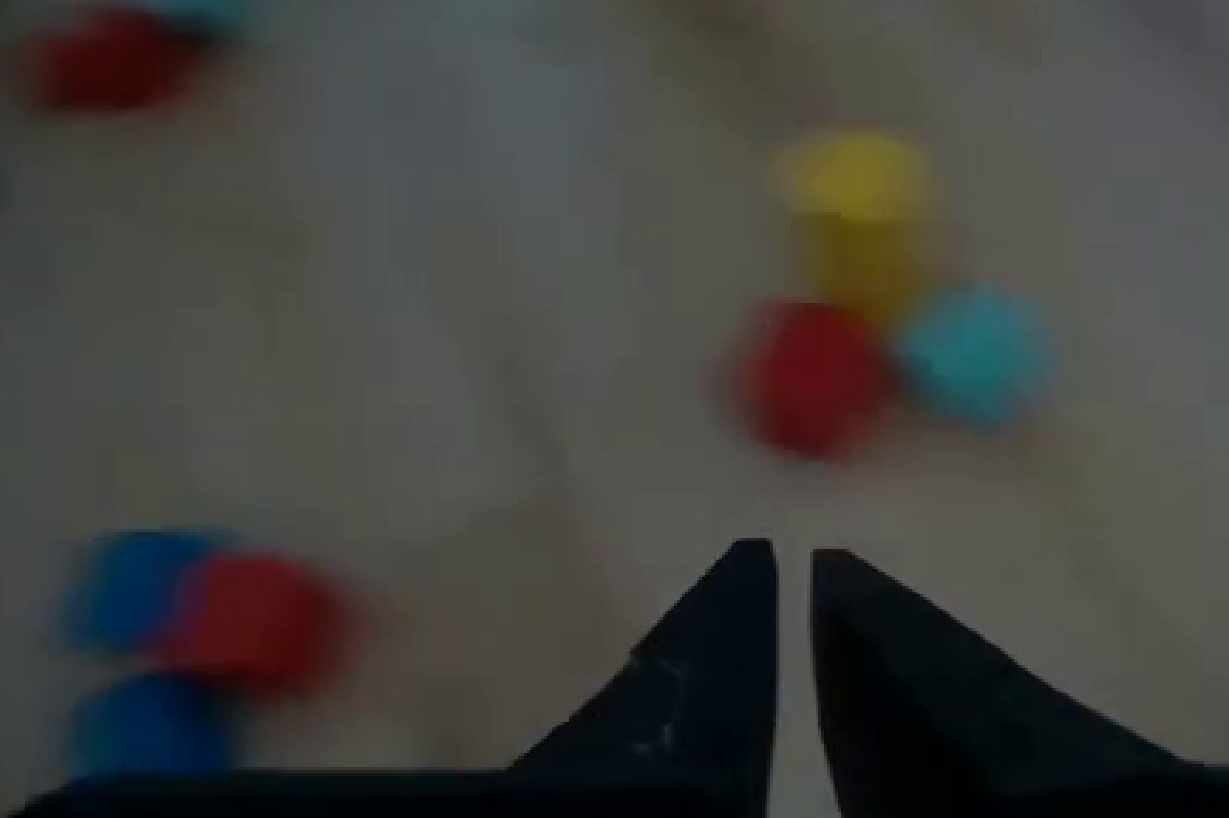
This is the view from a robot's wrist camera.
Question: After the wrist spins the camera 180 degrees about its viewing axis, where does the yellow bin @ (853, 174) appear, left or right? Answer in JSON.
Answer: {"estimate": "left"}

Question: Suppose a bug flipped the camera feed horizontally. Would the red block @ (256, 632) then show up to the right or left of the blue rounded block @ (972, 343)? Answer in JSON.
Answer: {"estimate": "right"}

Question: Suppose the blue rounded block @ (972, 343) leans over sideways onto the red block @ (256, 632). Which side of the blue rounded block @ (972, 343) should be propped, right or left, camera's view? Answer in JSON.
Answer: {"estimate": "left"}

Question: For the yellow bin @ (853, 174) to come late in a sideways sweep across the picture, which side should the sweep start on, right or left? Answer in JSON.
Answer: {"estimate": "left"}

